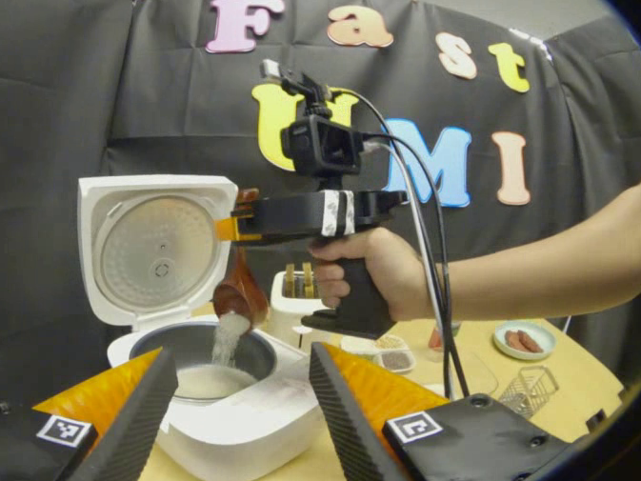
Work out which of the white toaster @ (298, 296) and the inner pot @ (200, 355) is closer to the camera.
inner pot
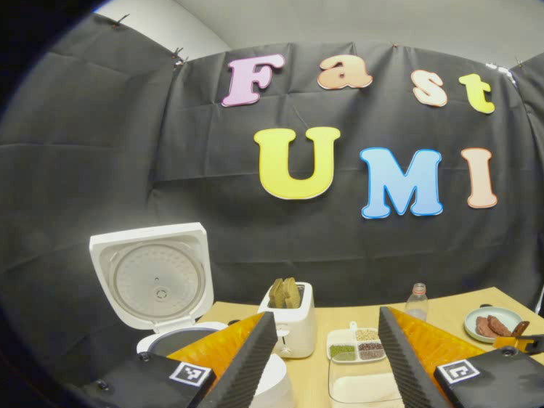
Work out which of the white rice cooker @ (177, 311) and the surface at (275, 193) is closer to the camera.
white rice cooker @ (177, 311)
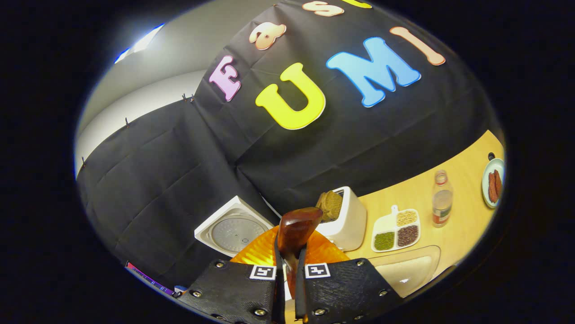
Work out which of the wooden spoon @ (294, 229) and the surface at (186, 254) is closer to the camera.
wooden spoon @ (294, 229)
